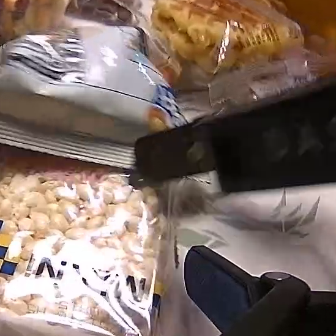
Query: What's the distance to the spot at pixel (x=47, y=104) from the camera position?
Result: 15.0 centimetres
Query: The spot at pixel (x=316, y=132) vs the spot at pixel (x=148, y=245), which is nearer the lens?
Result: The spot at pixel (x=316, y=132)
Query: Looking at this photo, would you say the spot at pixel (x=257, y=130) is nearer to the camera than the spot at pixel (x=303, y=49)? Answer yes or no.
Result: Yes
